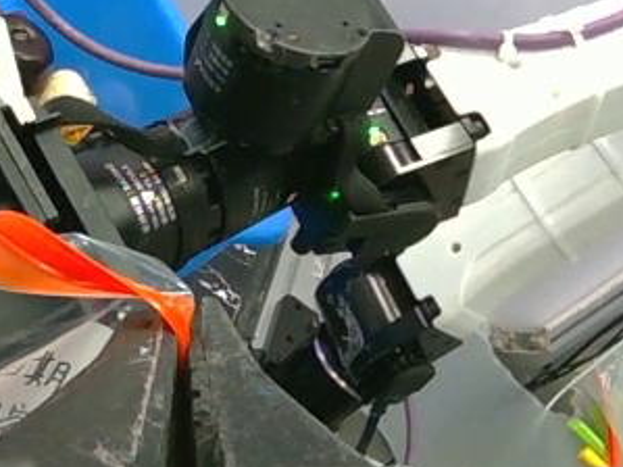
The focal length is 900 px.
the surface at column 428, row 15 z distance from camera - 78.3 cm
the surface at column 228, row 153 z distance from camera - 34.2 cm
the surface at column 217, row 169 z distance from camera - 34.2 cm
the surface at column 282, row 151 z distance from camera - 34.4 cm
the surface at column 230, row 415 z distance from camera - 9.4 cm
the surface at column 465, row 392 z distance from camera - 83.8 cm
